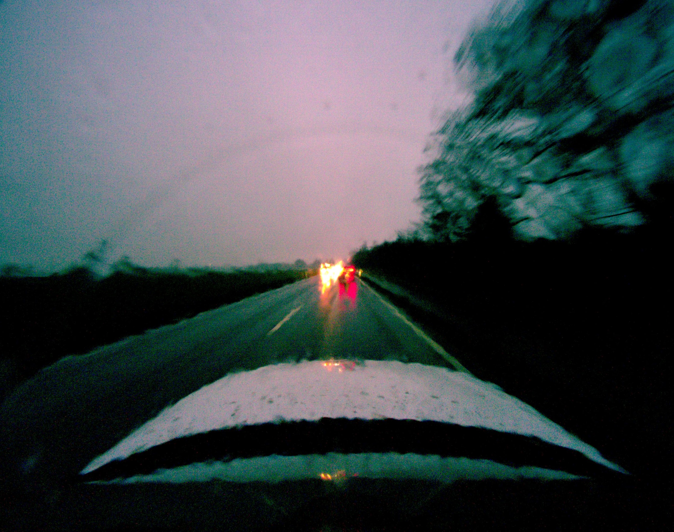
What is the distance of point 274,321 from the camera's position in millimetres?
7012

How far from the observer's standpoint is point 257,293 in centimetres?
1791

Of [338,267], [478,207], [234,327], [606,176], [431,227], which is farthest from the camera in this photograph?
[431,227]

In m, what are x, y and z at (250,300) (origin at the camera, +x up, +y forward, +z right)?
(-1.86, 13.34, -4.83)

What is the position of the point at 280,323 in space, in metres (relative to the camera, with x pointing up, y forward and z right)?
(-1.58, 6.87, -1.67)

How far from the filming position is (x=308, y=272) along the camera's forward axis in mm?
40331

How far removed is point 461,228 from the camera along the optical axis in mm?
13628

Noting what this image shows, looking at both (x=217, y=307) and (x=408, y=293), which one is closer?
(x=217, y=307)

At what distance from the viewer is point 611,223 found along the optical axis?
1181 centimetres

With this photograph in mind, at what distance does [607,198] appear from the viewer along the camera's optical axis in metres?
12.0

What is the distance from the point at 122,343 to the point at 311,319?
4.40 meters

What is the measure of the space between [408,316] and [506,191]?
17.2ft

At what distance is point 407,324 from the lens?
6.56 m

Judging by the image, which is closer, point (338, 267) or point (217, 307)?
point (217, 307)

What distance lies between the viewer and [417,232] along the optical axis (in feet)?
112

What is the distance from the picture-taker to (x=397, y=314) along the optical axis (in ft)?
26.4

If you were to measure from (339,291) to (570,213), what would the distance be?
18.3 m

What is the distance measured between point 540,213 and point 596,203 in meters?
2.02

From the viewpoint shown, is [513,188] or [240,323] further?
[513,188]

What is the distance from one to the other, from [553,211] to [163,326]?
15635mm

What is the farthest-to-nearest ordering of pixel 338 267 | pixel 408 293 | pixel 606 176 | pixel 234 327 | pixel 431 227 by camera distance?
pixel 431 227 > pixel 338 267 > pixel 408 293 > pixel 606 176 > pixel 234 327

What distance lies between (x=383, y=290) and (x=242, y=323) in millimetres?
10114

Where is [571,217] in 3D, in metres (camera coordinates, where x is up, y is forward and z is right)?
(2.10, 11.26, 10.26)
